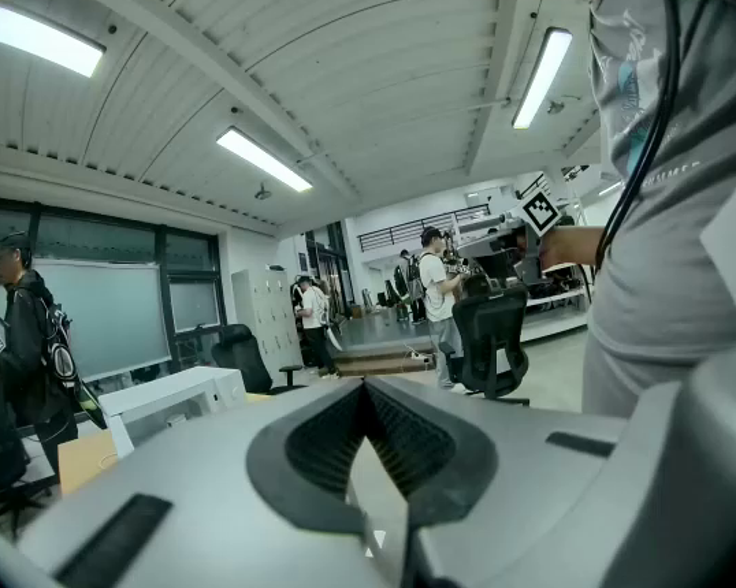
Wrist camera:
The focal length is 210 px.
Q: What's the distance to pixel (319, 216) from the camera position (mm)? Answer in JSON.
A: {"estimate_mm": 3739}
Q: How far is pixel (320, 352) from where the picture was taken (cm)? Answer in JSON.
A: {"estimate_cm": 309.3}
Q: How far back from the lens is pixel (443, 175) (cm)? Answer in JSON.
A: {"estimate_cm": 302.1}
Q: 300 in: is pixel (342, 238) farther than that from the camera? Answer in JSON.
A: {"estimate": false}
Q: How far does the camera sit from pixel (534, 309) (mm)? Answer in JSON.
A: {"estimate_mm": 2845}
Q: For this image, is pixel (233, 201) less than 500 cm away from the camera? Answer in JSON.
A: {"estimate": true}
